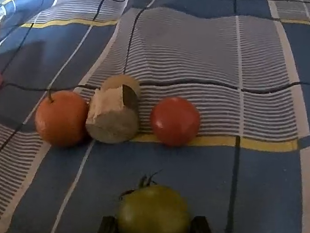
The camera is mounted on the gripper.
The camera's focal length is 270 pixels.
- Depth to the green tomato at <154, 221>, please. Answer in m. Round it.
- 0.11 metres
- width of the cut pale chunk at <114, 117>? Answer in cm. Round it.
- 3 centimetres
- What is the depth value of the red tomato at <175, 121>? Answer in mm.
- 150 millimetres
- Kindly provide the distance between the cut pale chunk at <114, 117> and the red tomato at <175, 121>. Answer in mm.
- 36 millimetres
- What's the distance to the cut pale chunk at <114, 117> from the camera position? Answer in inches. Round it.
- 6 inches
